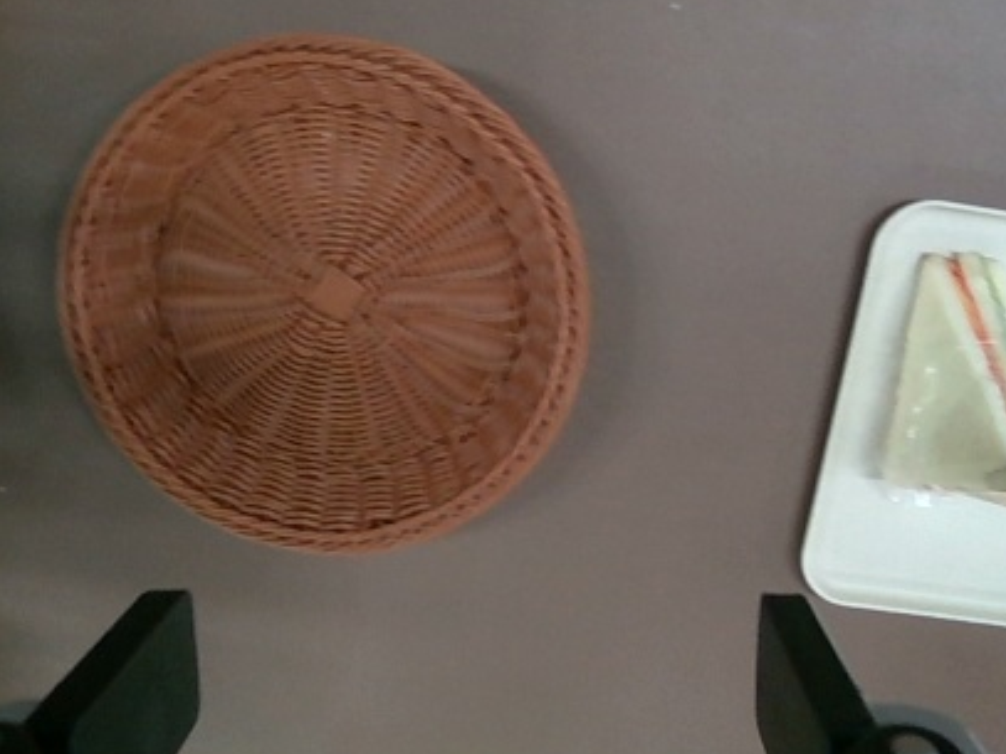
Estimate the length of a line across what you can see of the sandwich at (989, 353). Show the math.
Physical size ≈ 14.1 cm
Opposite edges: (973, 494), (999, 268)
Size in the image = √((999 − 973)² + (494 − 268)²) = 227 px
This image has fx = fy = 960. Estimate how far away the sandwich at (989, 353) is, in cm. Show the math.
Depth = focal length × physical size ÷ size in the image = 960 × 14.1 ÷ 227 = 59.6 cm
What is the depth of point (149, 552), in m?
0.622
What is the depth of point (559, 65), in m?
0.550
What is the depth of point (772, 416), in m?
0.598
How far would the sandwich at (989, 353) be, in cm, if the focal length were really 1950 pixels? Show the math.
Depth = focal length × physical size ÷ size in the image = 1950 × 14.1 ÷ 227 = 121.1 cm
